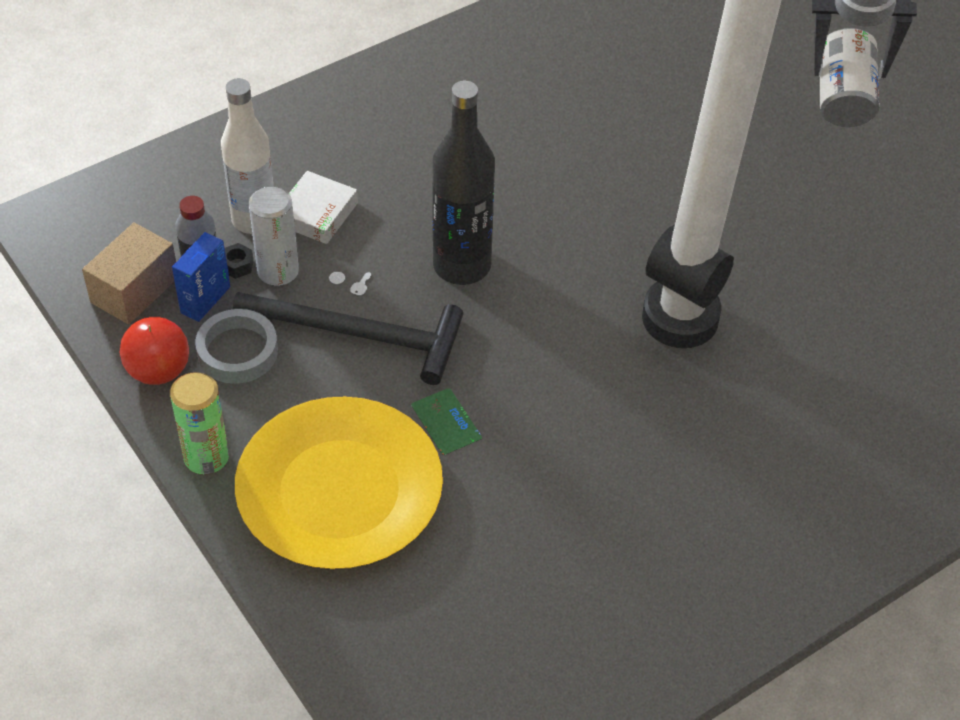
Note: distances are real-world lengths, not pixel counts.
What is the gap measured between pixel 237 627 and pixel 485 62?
917mm

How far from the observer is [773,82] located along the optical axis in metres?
2.410

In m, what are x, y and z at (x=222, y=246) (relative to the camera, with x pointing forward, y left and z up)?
(2.084, 0.319, 0.141)

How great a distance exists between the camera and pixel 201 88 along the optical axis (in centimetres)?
326.3

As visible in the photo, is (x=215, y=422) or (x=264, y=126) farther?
(x=264, y=126)

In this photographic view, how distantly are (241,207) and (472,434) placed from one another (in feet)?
1.455

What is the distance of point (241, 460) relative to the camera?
195.5 cm

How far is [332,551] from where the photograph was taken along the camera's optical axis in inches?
74.53

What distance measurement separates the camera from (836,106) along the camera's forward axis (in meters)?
2.151

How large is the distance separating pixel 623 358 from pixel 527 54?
0.572 meters

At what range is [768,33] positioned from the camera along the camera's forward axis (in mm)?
1772

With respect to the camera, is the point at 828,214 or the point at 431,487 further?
the point at 828,214

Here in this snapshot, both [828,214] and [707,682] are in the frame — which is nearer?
[707,682]

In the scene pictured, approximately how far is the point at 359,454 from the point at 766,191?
692 mm

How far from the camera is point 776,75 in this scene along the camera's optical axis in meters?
2.419

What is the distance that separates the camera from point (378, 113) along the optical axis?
7.724 feet

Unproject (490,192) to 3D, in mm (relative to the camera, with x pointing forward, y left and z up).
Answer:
(2055, -13, 205)

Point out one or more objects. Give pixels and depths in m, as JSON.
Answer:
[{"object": "box", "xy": [130, 273], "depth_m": 2.075}, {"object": "bottle", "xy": [463, 194], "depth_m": 2.029}]
